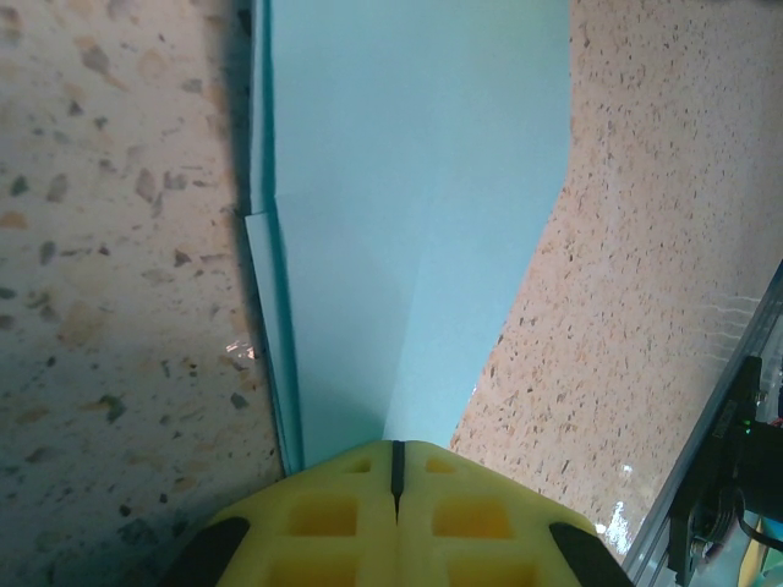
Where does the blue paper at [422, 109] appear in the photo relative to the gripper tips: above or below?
Above.
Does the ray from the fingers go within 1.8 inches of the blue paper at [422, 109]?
No.
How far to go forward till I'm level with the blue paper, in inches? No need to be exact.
1 inch.
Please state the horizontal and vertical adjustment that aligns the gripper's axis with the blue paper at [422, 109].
0.2 inches right, then 2.5 inches up.
